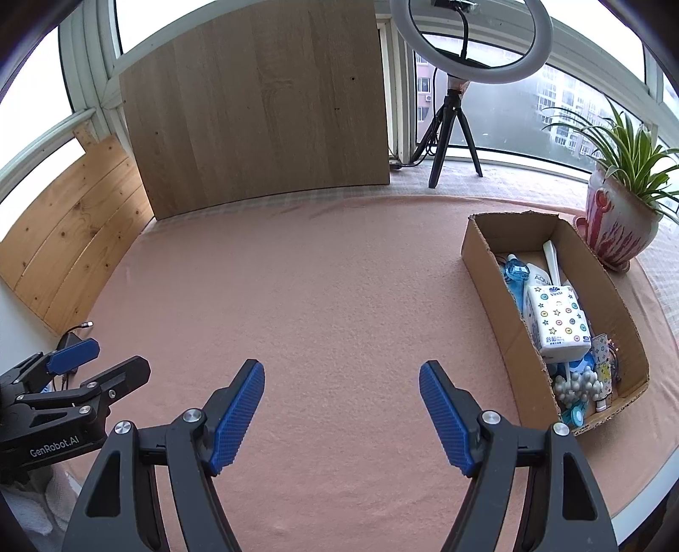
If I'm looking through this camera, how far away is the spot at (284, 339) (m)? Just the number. 0.276
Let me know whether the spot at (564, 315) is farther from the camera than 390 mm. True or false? False
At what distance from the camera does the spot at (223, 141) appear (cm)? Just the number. 40.5
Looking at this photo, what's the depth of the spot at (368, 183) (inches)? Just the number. 18.1
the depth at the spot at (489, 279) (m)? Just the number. 0.243
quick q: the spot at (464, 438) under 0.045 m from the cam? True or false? False
